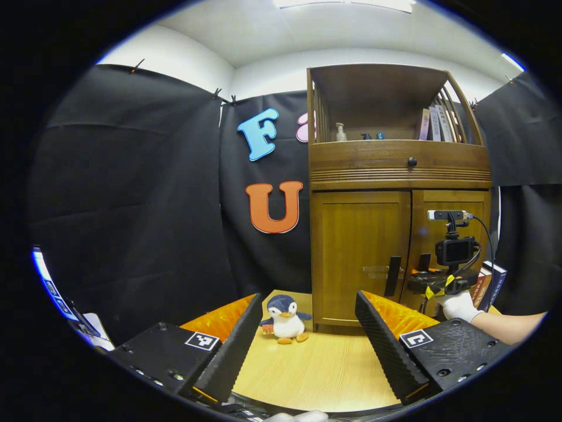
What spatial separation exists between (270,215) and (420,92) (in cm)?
102.3

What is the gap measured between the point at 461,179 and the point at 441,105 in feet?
1.601

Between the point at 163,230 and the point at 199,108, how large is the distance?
71.3cm

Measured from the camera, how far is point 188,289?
717mm

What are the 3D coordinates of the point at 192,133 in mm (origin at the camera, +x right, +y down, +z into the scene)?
(-455, -428, 791)

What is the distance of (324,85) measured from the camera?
2.008 ft

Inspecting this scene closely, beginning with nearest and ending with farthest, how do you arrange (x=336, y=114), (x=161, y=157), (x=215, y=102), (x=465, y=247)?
(x=465, y=247) < (x=161, y=157) < (x=336, y=114) < (x=215, y=102)

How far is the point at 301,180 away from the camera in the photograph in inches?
36.41

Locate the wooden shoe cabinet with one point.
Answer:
(398, 176)

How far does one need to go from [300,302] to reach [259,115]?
1.162m

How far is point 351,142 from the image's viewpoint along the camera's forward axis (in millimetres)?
442

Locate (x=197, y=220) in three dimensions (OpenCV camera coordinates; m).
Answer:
(-0.392, 0.049, 0.815)

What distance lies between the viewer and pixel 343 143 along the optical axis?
450 millimetres

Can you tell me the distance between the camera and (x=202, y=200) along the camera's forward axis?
2.777 ft

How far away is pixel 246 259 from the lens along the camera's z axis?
3.392 feet

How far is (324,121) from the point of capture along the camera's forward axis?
65.7 cm

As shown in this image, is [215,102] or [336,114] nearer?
[336,114]

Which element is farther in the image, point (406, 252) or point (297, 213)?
point (297, 213)

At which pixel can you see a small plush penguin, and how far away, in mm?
(285, 318), 516 mm

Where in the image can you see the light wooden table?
(319,369)
